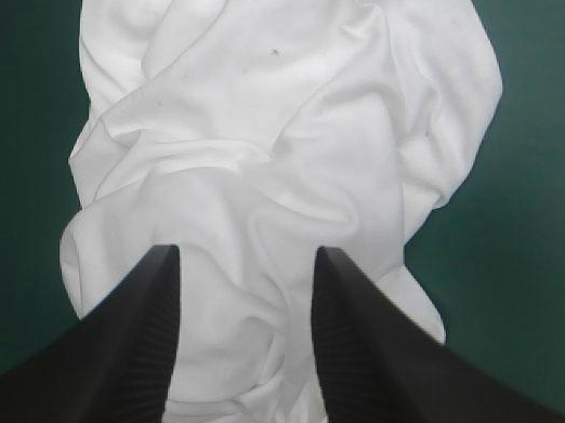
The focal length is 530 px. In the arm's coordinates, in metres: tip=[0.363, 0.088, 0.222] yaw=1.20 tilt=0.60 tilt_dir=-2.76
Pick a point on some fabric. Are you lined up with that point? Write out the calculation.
Fabric: at (290, 70)
Spot straight below the gripper: (354, 237)
Gap right in the picture ≈ -0.033 m
Gap up in the picture ≈ 0.075 m
Picture right, in the arm's axes = (cos(yaw), sin(yaw)) = (cos(1.20), sin(1.20)) = (0.362, 0.932)
Picture up, in the arm's axes = (-sin(yaw), cos(yaw)) = (-0.932, 0.362)
Move = gap right × picture right + gap up × picture up = -0.033 × (0.362, 0.932) + 0.075 × (-0.932, 0.362) = (-0.082, -0.004) m
Target = tip + move = (0.363, 0.088) + (-0.082, -0.004) = (0.281, 0.084) m
Length of the move = √((-0.082)² + (-0.004)²) = 0.082 m
Lined up (within 0.02 m)? 0.082 ≥ 0.02, so no
